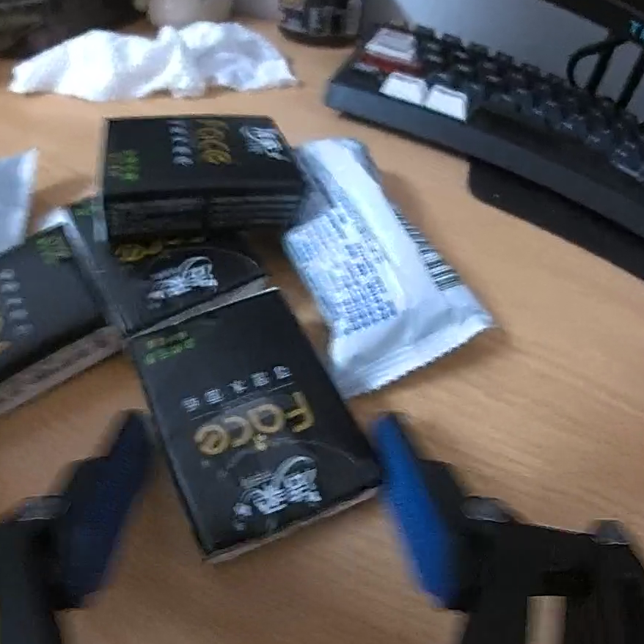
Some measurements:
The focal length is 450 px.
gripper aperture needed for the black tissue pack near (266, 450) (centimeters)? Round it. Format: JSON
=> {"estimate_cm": 4}
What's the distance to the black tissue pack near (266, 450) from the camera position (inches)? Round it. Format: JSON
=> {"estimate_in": 4}
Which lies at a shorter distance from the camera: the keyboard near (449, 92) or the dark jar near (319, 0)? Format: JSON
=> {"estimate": "keyboard"}
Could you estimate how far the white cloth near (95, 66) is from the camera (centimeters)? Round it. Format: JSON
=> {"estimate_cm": 24}
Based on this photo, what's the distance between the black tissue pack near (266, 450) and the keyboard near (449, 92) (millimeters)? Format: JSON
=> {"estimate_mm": 206}
